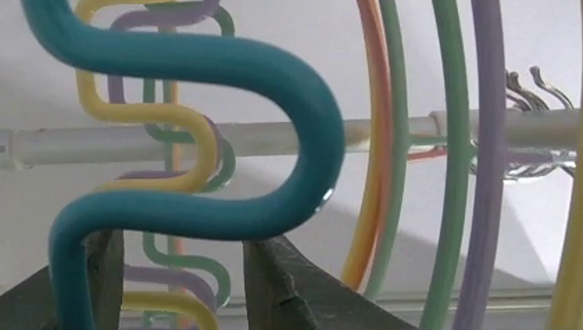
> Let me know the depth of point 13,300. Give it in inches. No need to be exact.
Roughly 3 in from the viewpoint.
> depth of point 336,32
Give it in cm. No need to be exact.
Its depth is about 50 cm.
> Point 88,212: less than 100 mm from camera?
Yes.
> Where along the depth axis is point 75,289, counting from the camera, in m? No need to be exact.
Around 0.08 m.
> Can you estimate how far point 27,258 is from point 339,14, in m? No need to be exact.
I get 0.61 m.
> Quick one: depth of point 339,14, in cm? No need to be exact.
Looks like 48 cm.
